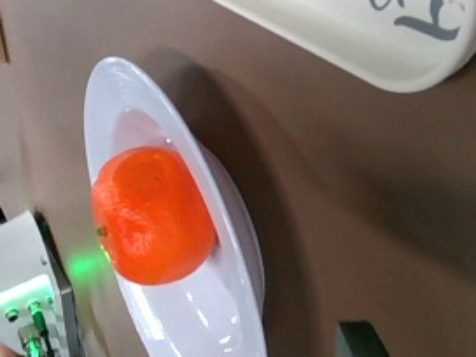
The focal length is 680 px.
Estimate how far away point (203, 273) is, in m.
0.39
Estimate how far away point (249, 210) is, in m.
0.34
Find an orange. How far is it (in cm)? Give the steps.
Pixel: (156, 231)
Edges: (119, 154), (181, 278)
Size in the image = √((181 - 119)² + (278 - 154)²) = 139 px
True size ≈ 7.2 cm
Depth = focal length · true size / size in the image = 680 · 7.2 / 139 = 35.2 cm
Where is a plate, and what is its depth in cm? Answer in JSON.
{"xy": [200, 328], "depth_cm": 39.9}
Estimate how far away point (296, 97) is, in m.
0.27
